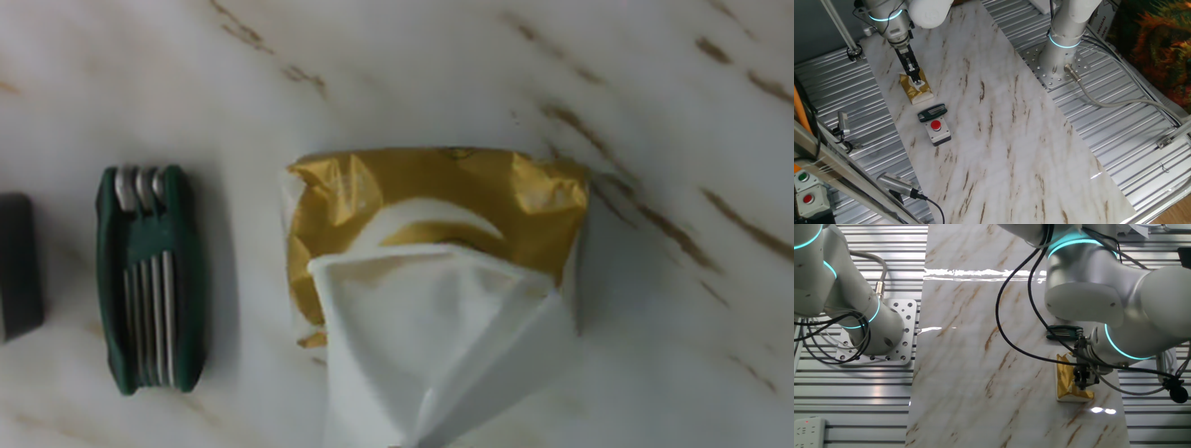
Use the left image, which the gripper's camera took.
I'd like to know which is nearer the camera: point <166, 381> or the golden packet near <437, 216>.
Answer: the golden packet near <437, 216>
If I'm looking through this camera, how far away is point <141, 249>?
Answer: 391 mm
What's the straight distance from the golden packet near <437, 216> over to point <577, 387>?
Answer: 131 mm
Point <428, 232> — depth?
Answer: 325 mm
distance from camera to point <394, 92>?
Answer: 394 mm
What's the camera's distance to point <577, 387>?
Answer: 398 mm
How much distance separates the camera from point <540, 4>?
Answer: 386 mm
Work out how far point <604, 421> is from the camera's viewpoint.
Answer: 399 mm
